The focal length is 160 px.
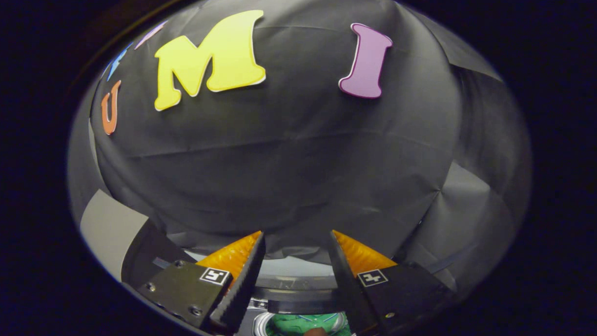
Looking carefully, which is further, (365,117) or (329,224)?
(329,224)

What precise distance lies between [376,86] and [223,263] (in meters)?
0.52

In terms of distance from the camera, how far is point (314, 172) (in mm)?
514

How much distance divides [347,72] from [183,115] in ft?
1.51

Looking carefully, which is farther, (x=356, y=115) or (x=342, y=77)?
(x=356, y=115)

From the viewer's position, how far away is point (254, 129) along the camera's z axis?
39.3 centimetres

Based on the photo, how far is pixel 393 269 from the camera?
62 mm

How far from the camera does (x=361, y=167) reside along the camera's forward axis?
51.2cm

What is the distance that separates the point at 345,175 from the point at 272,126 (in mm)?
309

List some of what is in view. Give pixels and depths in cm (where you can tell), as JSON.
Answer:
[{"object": "pale grey panel", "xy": [109, 229]}, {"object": "black cloth wall", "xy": [287, 161], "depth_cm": 47.4}]

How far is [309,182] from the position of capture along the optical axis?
53.8 cm

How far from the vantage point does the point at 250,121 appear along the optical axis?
37.4 centimetres

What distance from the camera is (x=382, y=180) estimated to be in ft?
1.69

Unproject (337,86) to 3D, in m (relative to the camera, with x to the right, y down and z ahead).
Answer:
(0.097, -0.242, 0.345)

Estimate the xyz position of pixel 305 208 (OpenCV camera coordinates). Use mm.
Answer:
(28, 193, 631)

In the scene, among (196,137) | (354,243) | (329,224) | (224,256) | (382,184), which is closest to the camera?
(224,256)

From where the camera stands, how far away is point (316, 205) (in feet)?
2.05

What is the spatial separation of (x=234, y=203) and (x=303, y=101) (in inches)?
19.34
